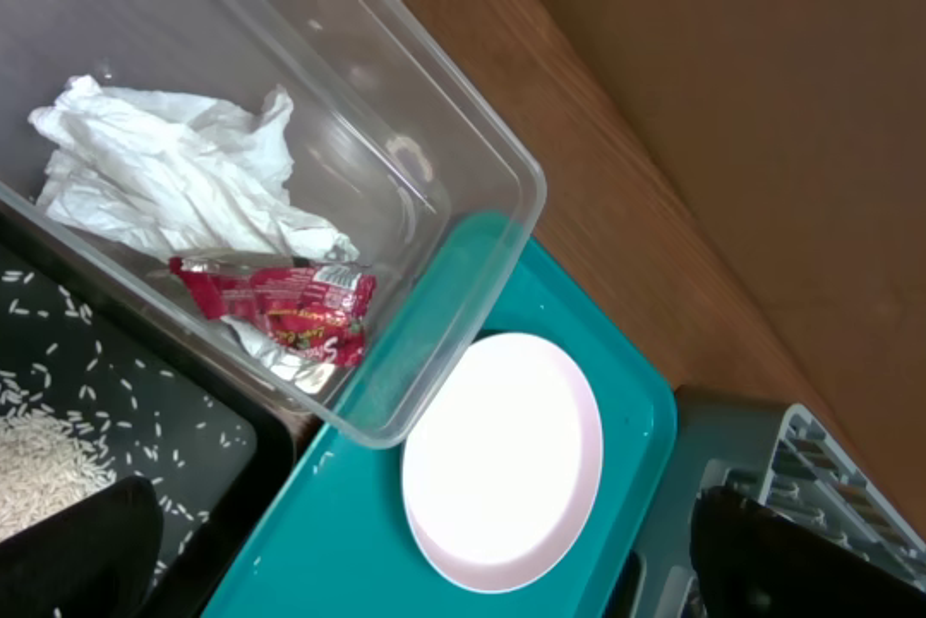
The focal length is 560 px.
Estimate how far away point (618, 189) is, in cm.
51.2
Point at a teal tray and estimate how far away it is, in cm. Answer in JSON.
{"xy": [330, 560], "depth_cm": 35.3}
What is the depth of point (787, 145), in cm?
45.1
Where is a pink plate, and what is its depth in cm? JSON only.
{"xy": [501, 474], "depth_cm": 42.4}
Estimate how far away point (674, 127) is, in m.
0.50
